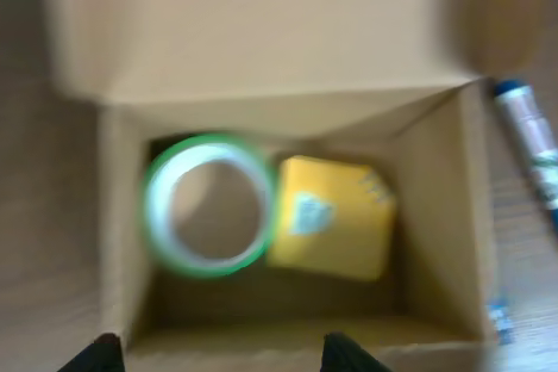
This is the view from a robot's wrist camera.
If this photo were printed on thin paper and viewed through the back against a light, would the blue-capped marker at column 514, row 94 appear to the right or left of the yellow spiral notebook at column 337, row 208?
Left
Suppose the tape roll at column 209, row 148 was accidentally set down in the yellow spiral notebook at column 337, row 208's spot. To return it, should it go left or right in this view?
Left
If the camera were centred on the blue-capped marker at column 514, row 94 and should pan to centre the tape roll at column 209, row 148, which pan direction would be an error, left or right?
Right
